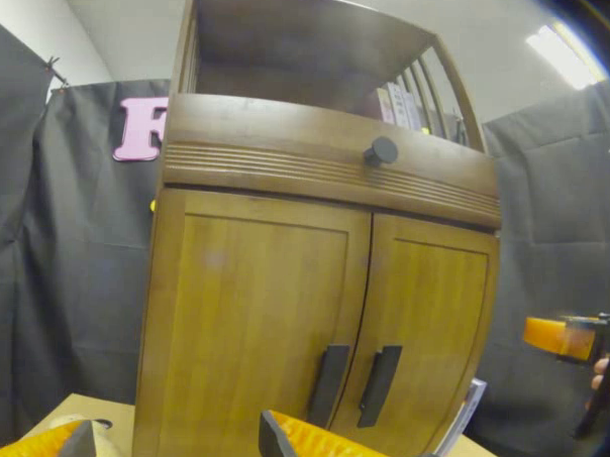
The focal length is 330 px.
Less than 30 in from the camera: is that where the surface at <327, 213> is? yep
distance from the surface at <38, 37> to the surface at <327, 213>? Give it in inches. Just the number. 66.5
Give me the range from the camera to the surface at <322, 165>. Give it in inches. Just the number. 18.2
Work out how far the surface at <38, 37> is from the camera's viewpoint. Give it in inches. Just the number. 36.5
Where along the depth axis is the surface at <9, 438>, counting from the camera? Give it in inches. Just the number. 22.4
